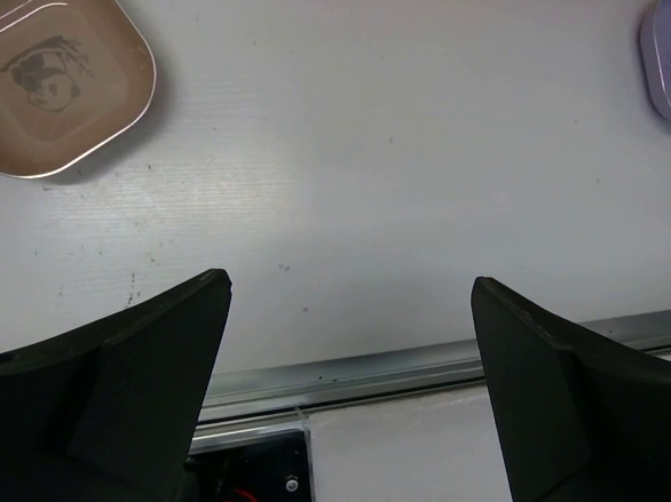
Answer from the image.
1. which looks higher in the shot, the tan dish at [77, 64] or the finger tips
the tan dish at [77, 64]
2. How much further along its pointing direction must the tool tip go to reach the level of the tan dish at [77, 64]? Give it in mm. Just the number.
230
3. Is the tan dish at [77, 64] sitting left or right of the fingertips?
left
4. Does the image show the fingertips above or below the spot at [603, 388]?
above
